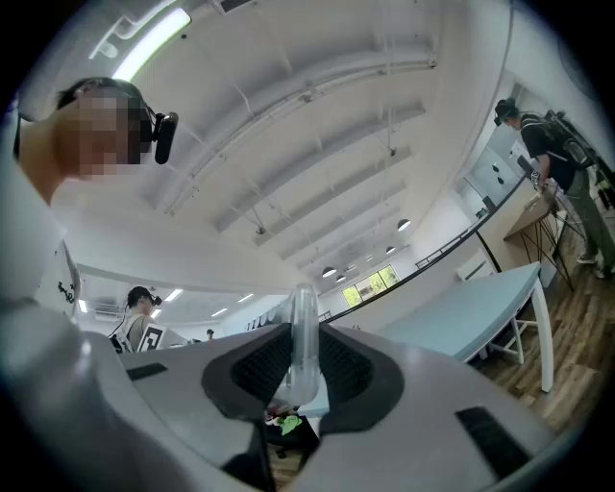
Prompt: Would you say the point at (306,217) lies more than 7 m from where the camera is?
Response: no

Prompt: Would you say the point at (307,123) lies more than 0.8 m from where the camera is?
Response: yes

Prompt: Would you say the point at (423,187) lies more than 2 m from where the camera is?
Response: yes

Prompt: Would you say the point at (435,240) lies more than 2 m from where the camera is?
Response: yes

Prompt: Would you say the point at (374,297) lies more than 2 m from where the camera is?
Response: no

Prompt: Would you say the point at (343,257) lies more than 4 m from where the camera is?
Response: yes

